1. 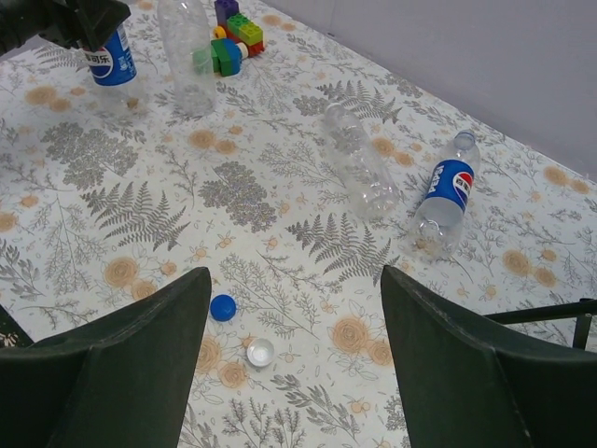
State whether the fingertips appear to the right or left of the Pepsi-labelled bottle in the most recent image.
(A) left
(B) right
A
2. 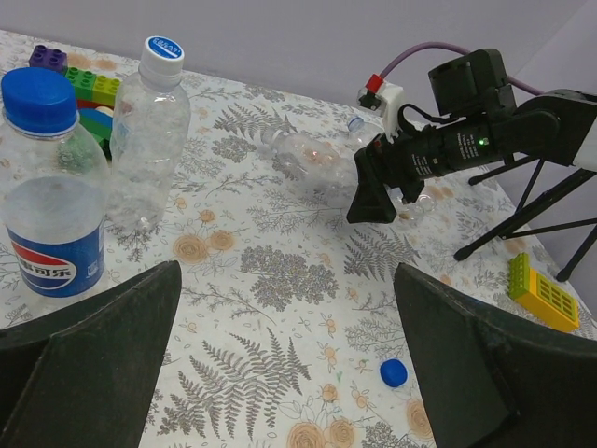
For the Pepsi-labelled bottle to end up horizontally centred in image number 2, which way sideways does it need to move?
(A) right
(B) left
A
